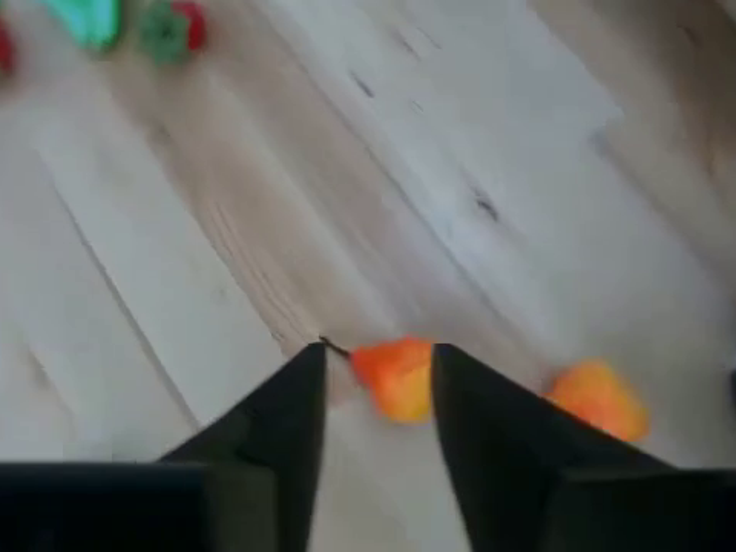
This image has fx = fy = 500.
Input: Please compare the spot at (236,338) and the spot at (292,460) and say which is nearer to the camera.
Output: The spot at (292,460) is closer.
Input: 600 mm: is the spot at (120,75) farther than that from the camera?
Output: no
Input: Give me the range from the camera to the spot at (713,301).
Output: That's 204 mm.
Input: What's the 3D distance the spot at (175,32) to the spot at (120,75)?
Output: It's about 36 mm.
Input: does the spot at (390,103) exceed 100 mm in distance from the camera
Output: yes
Input: Find the distance between the spot at (175,32) and the camera.
Output: Depth: 210 mm.
